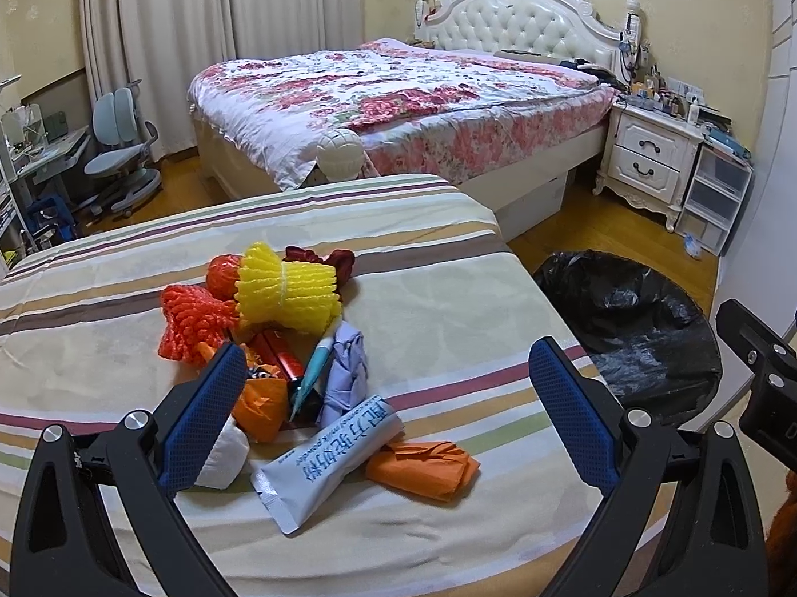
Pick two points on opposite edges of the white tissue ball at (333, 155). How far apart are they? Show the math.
True span ≈ 8.9 cm
Edges: (316, 158), (363, 152)
Span in the image = √((363 − 316)² + (158 − 152)²) = 47 px
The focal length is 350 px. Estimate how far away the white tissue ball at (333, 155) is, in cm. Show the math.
Depth = focal length × true span / span in the image = 350 × 8.9 / 47 = 66.3 cm
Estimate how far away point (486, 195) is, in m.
1.059
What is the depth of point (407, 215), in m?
0.392
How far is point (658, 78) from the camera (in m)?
1.386
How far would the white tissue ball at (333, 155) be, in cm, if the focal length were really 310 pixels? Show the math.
Depth = focal length × true span / span in the image = 310 × 8.9 / 47 = 58.7 cm
